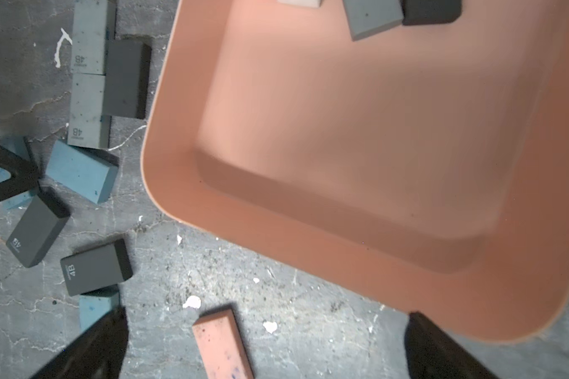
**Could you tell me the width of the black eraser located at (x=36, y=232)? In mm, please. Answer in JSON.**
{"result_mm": 27}

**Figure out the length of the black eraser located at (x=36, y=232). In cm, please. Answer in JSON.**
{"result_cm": 4.7}

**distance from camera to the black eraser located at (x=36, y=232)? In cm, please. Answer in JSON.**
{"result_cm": 19.4}

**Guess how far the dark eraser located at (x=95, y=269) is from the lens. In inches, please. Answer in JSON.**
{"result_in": 7.3}

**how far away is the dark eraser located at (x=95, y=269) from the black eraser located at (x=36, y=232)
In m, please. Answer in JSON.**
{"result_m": 0.051}

